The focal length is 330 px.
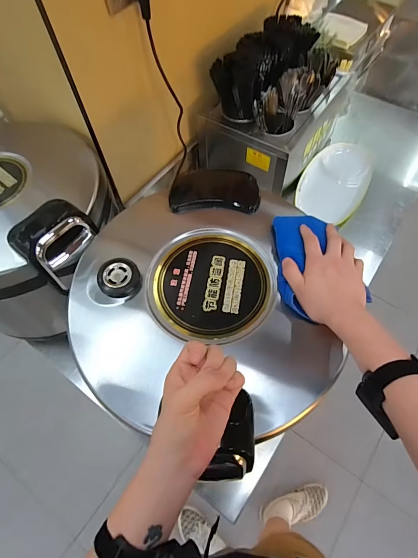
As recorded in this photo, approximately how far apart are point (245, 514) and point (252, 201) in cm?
121.4

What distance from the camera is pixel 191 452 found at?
34.0 cm

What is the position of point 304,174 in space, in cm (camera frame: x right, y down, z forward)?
(30.5, -33.4, 104.2)

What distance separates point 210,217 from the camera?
67.1 cm

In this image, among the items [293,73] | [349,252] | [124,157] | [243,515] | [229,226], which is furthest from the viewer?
[243,515]

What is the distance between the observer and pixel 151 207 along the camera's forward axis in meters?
0.623

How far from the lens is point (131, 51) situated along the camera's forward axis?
680mm

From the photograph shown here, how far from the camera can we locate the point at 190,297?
1.653 ft

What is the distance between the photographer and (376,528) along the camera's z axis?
4.342ft

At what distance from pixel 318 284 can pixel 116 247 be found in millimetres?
350

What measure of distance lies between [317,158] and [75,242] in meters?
0.828

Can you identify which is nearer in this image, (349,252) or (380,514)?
(349,252)

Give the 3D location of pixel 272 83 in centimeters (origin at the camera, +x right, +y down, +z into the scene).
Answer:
(16.5, -51.1, 84.8)

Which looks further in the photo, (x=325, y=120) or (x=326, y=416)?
(x=326, y=416)

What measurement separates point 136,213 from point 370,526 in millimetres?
1537

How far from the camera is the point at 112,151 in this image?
79.0cm

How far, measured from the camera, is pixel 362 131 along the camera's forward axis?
50.01 inches

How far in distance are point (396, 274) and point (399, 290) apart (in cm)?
9.2

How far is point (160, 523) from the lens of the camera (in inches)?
13.14

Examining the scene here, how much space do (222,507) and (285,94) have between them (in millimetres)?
1236

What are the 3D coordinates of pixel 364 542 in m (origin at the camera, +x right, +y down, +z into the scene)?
(0.620, 1.045, 1.334)

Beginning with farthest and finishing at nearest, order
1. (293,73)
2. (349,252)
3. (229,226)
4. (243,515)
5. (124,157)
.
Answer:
(243,515) → (293,73) → (124,157) → (229,226) → (349,252)

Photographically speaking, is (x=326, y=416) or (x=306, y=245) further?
(x=326, y=416)
